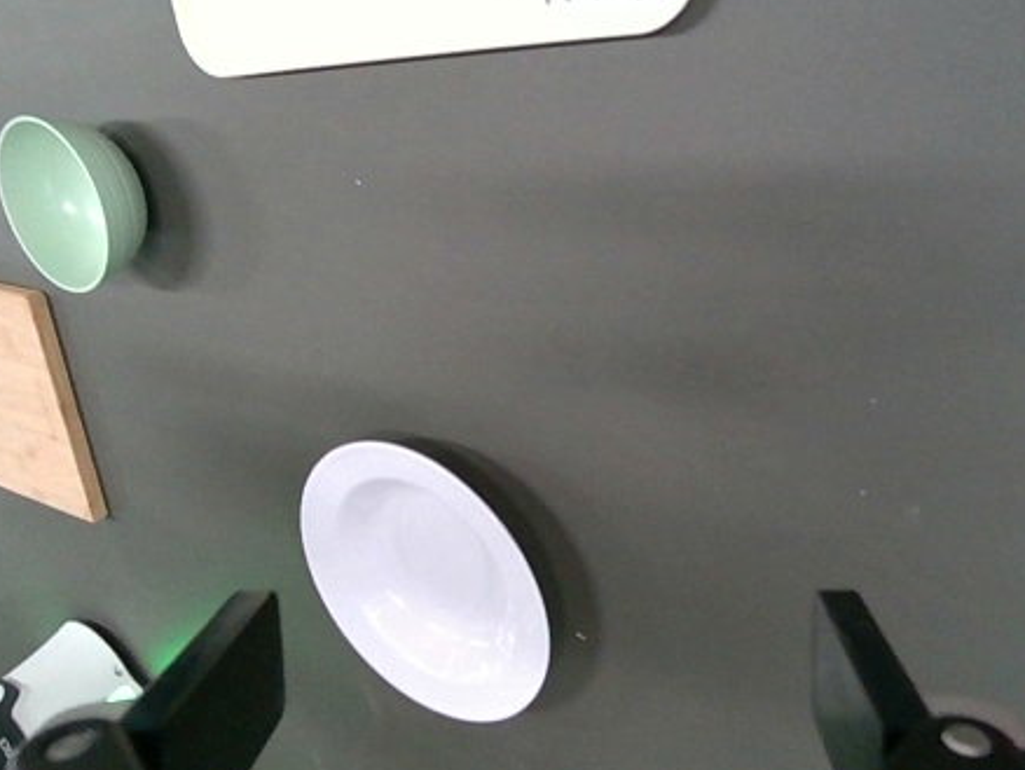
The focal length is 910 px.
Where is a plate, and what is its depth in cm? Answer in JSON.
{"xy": [424, 581], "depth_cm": 65.9}
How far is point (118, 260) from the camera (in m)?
0.670
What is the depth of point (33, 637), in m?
1.114
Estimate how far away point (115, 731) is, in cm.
10.8
